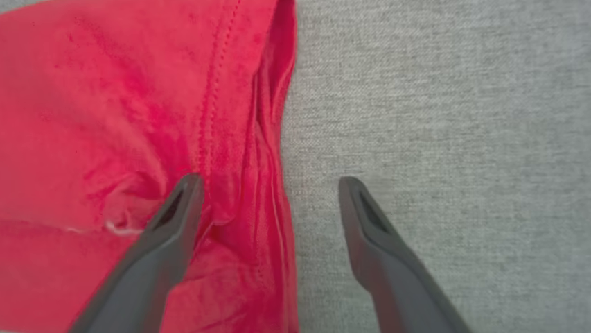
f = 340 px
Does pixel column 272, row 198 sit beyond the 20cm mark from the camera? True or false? False
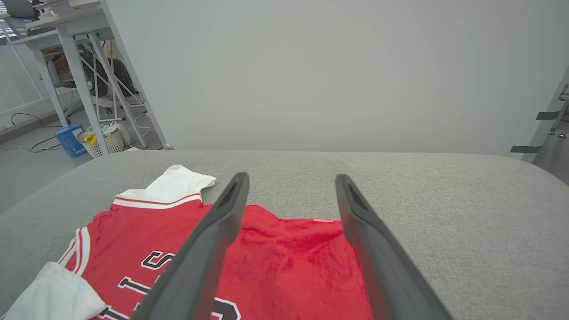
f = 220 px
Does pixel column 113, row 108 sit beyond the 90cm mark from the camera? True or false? True
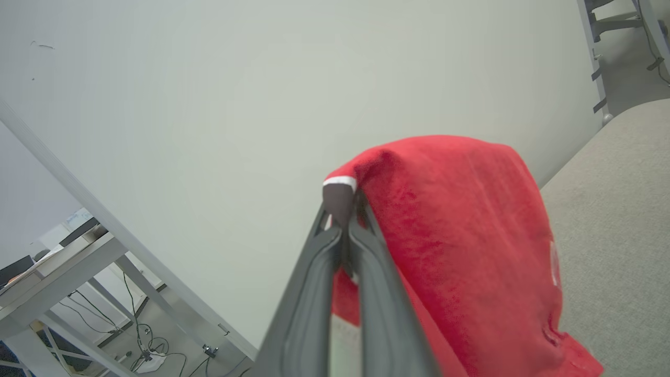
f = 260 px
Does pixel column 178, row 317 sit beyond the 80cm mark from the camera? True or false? True
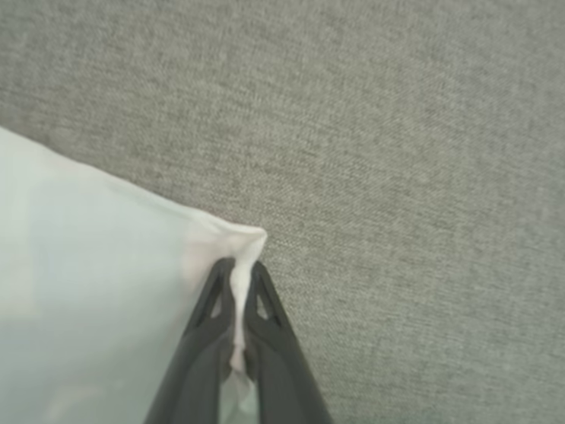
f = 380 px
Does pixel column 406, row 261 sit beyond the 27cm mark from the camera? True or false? False
